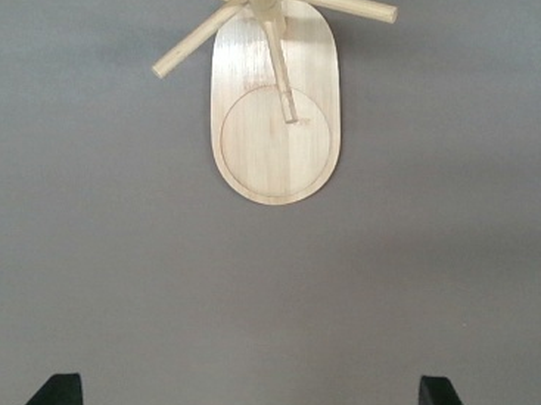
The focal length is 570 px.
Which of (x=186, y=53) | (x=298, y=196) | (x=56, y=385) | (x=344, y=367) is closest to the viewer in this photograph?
(x=56, y=385)

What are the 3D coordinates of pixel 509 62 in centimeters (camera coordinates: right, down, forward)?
(25.4, -14.9, 59.6)

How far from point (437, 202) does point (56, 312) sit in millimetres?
454

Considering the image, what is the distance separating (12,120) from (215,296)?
0.981 ft

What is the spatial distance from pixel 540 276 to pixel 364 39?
0.33 m

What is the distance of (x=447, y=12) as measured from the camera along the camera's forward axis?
59.0 centimetres

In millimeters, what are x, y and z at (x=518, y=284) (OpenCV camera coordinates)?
(281, 93, 639)

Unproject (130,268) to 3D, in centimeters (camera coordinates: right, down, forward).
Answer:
(-16.0, 7.6, 65.8)

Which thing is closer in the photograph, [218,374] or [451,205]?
[451,205]

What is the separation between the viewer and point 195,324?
667 millimetres

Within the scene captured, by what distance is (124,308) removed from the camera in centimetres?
66.8

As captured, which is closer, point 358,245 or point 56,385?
point 56,385

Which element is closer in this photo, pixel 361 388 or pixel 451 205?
pixel 451 205

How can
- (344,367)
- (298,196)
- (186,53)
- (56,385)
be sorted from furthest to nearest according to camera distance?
(344,367)
(298,196)
(186,53)
(56,385)

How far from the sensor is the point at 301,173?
2.024 feet

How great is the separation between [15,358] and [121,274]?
0.557 feet

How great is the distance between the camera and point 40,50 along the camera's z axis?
0.62 m

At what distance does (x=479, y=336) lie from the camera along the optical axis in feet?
2.14

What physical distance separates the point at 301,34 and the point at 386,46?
9.2 centimetres

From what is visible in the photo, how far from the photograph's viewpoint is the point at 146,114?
625 mm

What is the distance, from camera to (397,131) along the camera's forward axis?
61.5 centimetres

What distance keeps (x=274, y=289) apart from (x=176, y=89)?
0.816 ft

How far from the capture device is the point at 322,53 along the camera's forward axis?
1.943 feet
